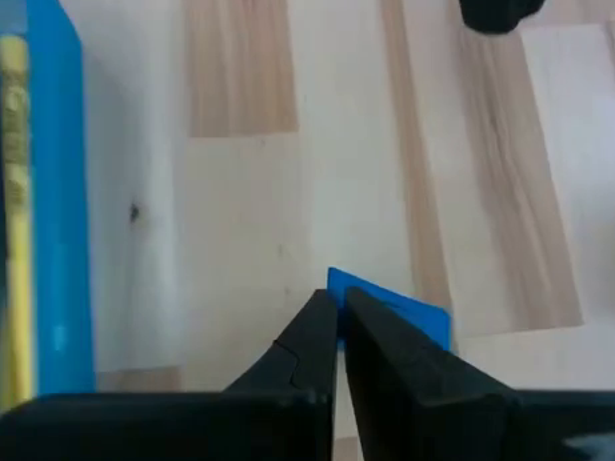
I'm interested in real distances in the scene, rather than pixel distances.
Length of the straight line joining pixel (464, 116) and pixel (243, 39)?
=> 85 millimetres.
How far from the camera would you say pixel (326, 320) is?
=> 85 millimetres.
If I'm looking through this camera, how far away is pixel (555, 160)?
=> 155 millimetres.
which is deeper pixel (464, 116) or pixel (34, 372)
=> Pixel (464, 116).
From where this photo was taken, how far away is pixel (352, 31)?
=> 161 millimetres.
Give me the direct distance from pixel (326, 320) to pixel (352, 31).
=> 121 millimetres.
What's the camera depth reading for pixel (280, 29)?
=> 160 millimetres.
